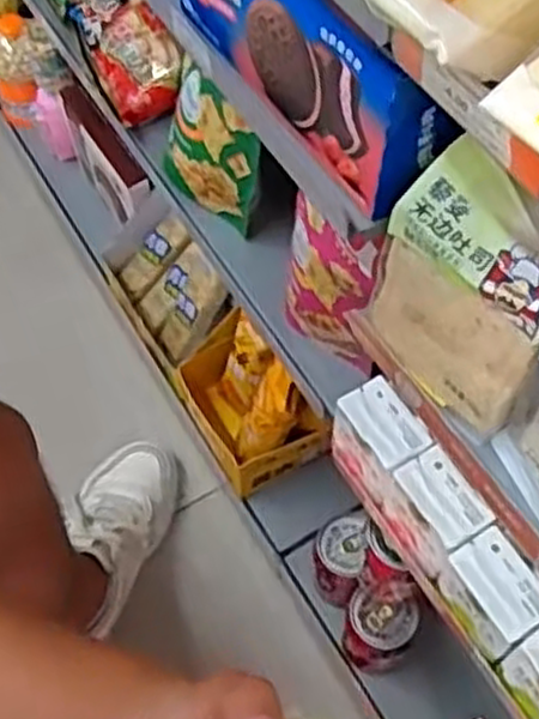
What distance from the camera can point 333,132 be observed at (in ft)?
1.539

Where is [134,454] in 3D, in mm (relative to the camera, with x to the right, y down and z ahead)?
(-149, 103, 991)

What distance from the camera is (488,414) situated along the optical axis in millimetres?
482

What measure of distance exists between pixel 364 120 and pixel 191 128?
12.11 inches

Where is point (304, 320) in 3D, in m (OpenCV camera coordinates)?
(0.029, -0.033, 0.690)

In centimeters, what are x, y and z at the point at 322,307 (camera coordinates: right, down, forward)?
(4.1, -4.2, 66.0)

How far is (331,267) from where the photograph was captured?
0.583 meters

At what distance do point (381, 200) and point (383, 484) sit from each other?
0.788 feet

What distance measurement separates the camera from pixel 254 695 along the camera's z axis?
0.337m

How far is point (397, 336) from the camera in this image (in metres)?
0.513

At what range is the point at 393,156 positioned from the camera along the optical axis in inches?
17.81

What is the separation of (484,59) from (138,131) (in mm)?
584

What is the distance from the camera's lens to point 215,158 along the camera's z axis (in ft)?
2.325

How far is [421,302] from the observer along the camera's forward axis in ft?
1.581

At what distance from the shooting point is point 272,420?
79.7 cm
